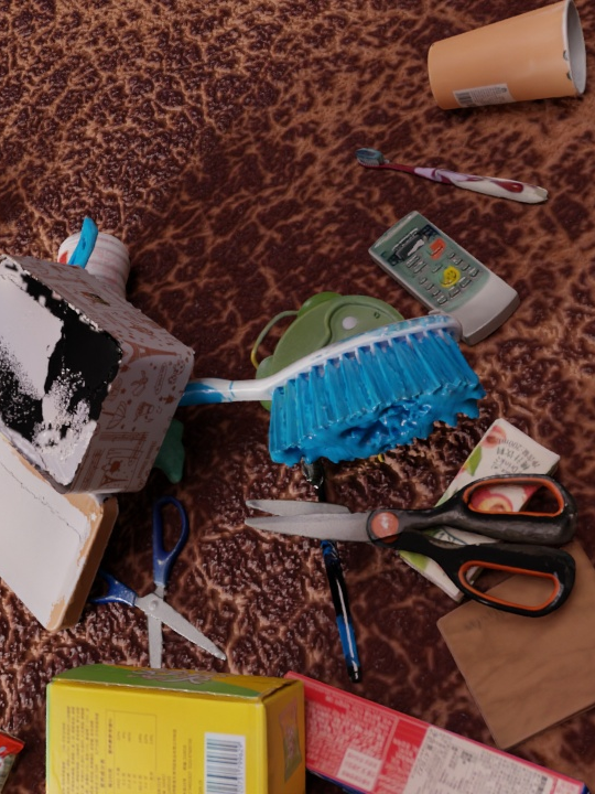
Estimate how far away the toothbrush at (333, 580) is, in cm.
75.9
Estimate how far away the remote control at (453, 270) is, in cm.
83.1
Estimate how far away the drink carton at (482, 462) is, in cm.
71.4
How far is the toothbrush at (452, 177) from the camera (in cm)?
87.8
